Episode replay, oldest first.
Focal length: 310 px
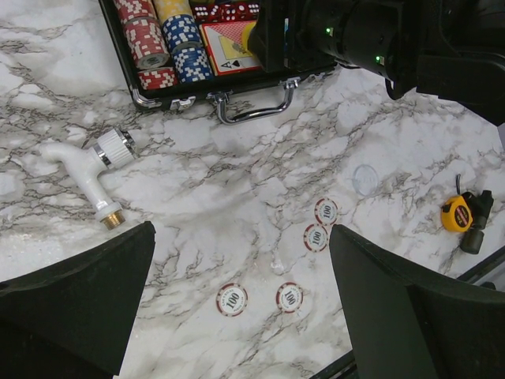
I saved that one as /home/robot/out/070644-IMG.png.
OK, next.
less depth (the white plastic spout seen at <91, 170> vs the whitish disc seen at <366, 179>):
The white plastic spout.
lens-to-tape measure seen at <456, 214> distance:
21.4 in.
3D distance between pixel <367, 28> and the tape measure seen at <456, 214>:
17.6 in.
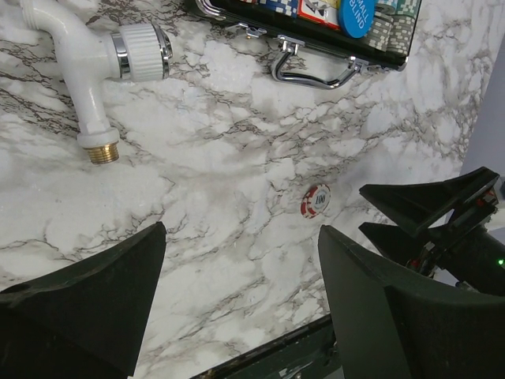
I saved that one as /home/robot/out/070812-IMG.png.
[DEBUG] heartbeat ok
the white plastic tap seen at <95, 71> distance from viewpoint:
8.0 in.
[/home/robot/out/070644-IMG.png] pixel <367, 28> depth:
9.1 in.
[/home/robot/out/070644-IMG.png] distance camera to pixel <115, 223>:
12.6 in.
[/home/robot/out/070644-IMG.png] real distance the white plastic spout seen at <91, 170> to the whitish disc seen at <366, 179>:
15.3 in.
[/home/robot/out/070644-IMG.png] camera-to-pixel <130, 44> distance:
13.1 in.
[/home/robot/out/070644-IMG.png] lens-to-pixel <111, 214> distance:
12.5 in.
